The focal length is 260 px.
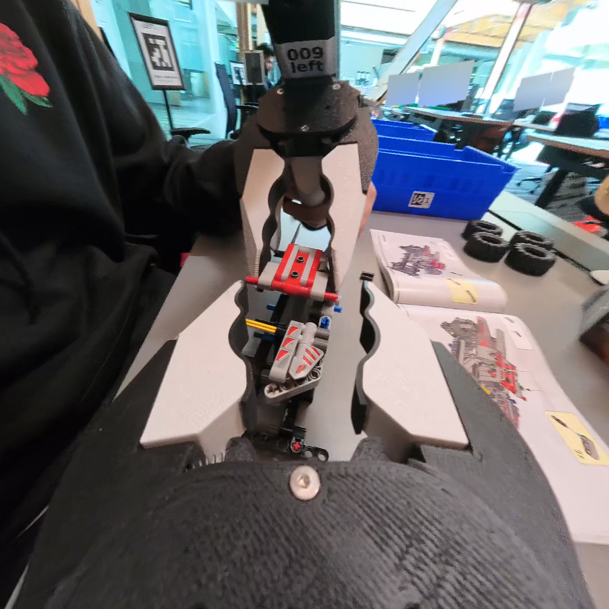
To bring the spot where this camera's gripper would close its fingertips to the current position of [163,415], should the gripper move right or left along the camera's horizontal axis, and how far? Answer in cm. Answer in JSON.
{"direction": "left", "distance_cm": 3.6}

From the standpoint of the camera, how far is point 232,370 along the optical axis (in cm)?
7.8

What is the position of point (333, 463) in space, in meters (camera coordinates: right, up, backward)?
(0.006, -0.033, -0.053)

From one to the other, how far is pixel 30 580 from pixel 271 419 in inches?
4.77

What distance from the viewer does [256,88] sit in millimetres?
3159

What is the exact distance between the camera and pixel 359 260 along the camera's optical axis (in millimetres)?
357

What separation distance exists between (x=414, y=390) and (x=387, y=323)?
3.1cm

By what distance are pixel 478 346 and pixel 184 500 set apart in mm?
267

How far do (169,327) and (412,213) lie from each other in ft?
1.599

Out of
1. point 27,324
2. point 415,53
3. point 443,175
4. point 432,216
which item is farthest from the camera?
point 415,53

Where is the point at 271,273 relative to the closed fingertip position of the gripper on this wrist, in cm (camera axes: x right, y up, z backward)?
(-2.0, 0.5, -0.6)

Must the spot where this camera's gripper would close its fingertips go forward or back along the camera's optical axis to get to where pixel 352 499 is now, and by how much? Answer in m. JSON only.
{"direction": "back", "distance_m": 0.105}

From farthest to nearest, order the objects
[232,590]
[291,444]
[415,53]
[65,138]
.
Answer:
[415,53] → [65,138] → [291,444] → [232,590]

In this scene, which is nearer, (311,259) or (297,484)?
(297,484)

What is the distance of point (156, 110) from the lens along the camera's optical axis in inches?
146.68

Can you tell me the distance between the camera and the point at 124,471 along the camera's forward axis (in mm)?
55

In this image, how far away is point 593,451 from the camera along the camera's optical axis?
18.1cm

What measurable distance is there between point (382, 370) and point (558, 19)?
22.784 feet

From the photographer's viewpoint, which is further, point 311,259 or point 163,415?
point 311,259

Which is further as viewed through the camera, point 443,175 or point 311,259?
point 443,175

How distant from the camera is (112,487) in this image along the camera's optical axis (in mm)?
52

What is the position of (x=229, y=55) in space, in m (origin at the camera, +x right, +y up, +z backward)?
(-1.334, 4.451, -4.565)

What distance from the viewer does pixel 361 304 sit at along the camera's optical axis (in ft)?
0.422

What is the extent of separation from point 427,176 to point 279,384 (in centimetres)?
48.7

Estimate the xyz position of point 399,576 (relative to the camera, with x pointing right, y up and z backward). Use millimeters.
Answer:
(15, -42, -39)

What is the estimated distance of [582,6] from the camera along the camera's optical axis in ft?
12.222

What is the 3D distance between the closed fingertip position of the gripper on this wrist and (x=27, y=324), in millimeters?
197
